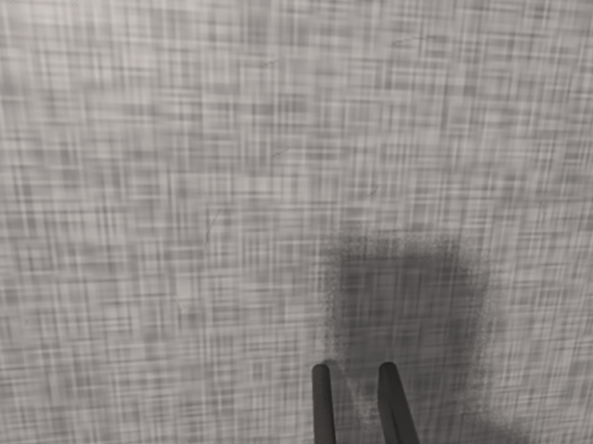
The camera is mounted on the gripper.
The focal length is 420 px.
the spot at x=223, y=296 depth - 0.099 m.
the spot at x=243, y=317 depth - 0.101 m.
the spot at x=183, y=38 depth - 0.083 m.
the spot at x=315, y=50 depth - 0.088 m.
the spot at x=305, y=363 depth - 0.107 m.
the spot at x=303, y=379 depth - 0.108 m.
